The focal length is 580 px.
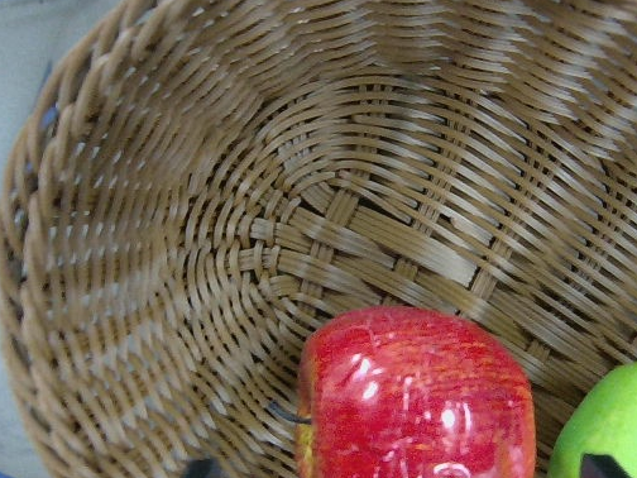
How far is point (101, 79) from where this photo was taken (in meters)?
0.171

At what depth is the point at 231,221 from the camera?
229 mm

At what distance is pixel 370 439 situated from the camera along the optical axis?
0.161 meters

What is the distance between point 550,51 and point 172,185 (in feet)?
0.458

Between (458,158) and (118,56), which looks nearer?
(118,56)

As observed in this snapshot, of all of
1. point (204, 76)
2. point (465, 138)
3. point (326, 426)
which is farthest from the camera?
point (465, 138)

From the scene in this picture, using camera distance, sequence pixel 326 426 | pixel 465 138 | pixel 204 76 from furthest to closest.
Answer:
pixel 465 138 → pixel 204 76 → pixel 326 426

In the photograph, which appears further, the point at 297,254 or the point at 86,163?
the point at 297,254

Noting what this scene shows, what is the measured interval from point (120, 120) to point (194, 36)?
0.034 meters

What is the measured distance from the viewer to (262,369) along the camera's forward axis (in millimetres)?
235

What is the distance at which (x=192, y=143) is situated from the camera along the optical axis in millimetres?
215

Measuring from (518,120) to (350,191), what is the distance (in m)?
0.070

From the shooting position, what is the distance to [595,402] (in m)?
0.191

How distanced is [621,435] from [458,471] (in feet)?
0.202

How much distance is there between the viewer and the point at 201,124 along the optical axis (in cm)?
21.1

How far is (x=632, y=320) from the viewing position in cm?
22.2

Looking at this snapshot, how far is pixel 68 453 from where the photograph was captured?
187 mm

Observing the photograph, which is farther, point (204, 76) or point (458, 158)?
point (458, 158)

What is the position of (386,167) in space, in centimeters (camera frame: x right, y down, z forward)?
(2.6, -2.7, 22.4)

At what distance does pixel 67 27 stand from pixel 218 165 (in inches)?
3.13

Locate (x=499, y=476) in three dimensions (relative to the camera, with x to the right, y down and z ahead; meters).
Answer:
(0.052, 0.068, 0.162)

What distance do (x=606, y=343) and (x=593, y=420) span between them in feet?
0.155

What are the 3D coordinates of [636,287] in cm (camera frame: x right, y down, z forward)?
(12.5, 1.9, 22.1)
